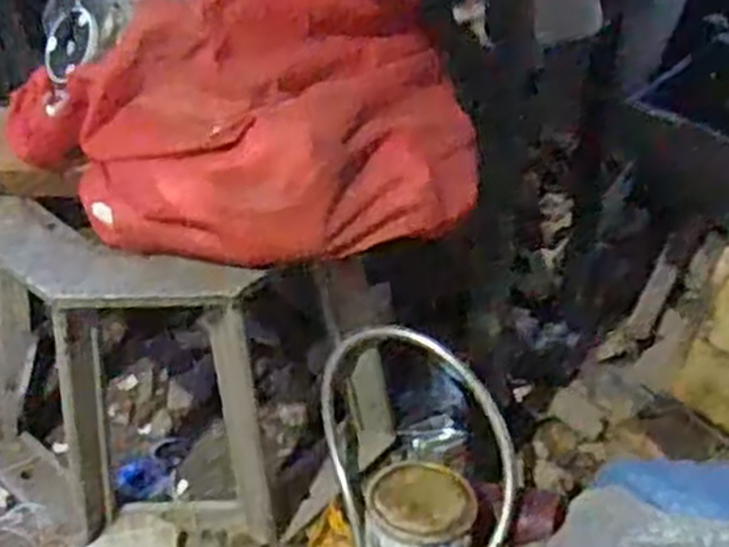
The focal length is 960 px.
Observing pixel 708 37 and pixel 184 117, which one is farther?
pixel 708 37

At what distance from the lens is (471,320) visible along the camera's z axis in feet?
3.90

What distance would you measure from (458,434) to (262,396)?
0.799ft

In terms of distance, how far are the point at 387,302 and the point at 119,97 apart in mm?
453

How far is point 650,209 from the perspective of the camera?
51.26 inches

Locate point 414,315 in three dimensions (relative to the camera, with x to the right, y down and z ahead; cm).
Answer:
(6.0, 5.2, 117.7)

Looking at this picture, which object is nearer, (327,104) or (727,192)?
(327,104)

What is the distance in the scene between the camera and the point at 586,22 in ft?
3.05

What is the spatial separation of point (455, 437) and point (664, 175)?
0.48m

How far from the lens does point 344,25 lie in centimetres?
91.0

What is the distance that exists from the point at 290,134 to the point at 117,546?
0.49 meters

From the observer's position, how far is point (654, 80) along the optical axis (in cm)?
141.2

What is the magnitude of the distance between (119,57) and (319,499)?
21.06 inches

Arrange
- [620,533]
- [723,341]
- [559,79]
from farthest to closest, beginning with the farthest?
[559,79], [723,341], [620,533]

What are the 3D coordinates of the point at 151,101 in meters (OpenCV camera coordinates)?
(-0.191, -0.153, 0.846)

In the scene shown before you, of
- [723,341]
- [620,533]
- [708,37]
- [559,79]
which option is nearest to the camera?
[620,533]

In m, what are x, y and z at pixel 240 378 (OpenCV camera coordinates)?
(-0.117, 0.099, 0.891)

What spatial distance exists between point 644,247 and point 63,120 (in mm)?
768

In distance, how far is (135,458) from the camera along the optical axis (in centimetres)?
110.9

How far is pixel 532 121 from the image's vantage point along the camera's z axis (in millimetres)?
1239

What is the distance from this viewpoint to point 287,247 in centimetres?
81.3

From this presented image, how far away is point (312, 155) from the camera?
805 mm

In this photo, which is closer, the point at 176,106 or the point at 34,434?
the point at 176,106
